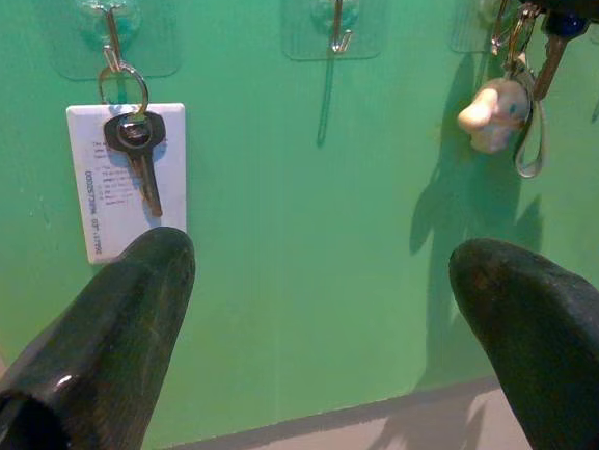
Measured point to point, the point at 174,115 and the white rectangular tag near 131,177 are 4 centimeters apart.
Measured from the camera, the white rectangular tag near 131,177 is 21 centimeters away.
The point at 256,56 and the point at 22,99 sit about 11 centimeters from each other.
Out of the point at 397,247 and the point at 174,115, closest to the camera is the point at 174,115.
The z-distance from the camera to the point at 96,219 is 22 centimeters.
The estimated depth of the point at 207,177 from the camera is 23 centimeters.
